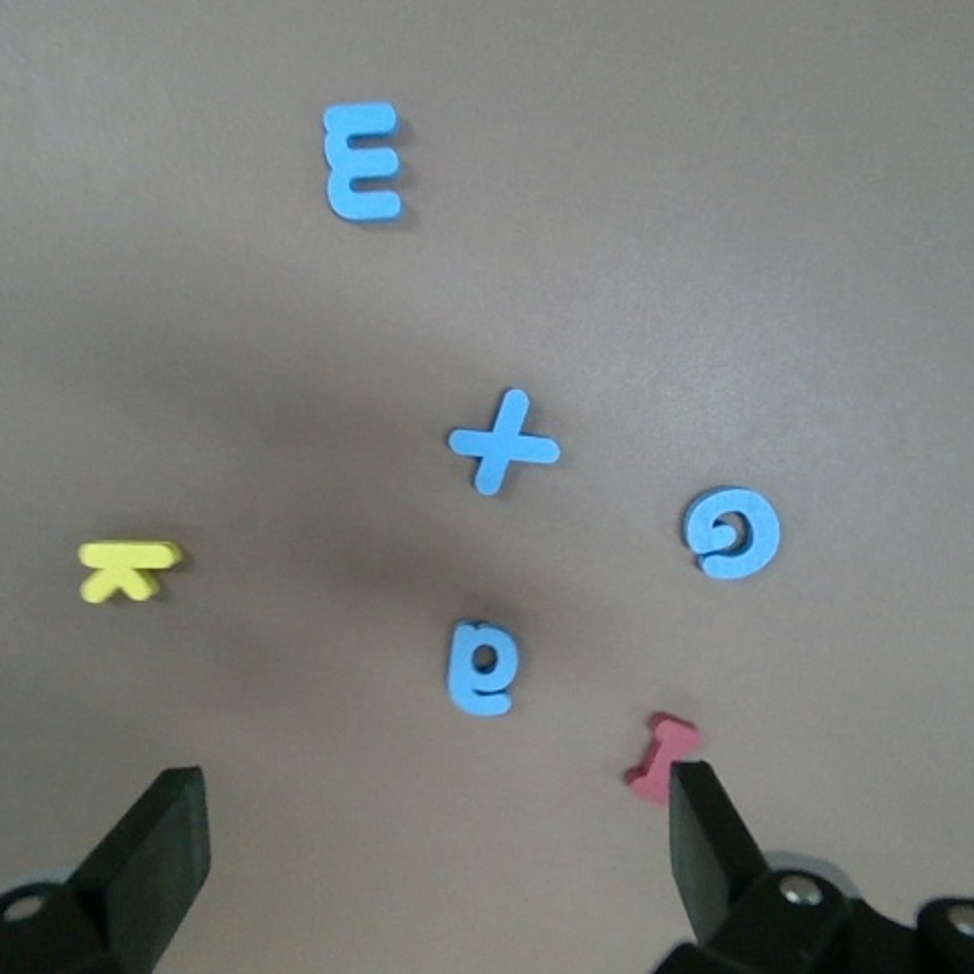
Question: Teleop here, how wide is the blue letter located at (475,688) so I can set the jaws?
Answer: 1.0 inches

